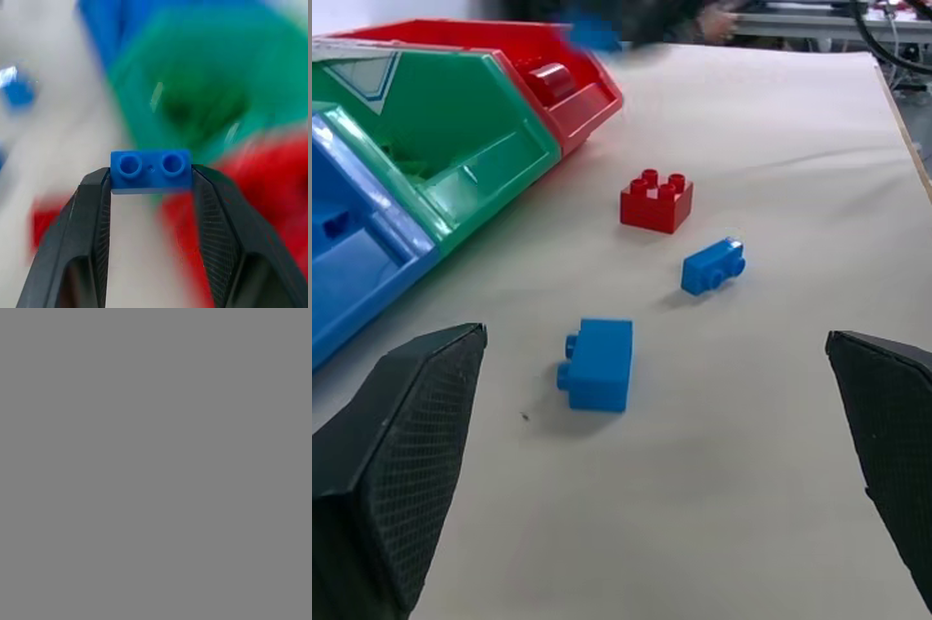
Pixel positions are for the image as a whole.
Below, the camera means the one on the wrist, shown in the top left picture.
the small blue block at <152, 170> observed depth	9.9 centimetres.
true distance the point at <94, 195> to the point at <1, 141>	16.9 centimetres.
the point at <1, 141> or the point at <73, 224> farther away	The point at <1, 141>.
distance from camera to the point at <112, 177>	9.7 centimetres.
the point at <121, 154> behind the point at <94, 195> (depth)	2.7 centimetres.
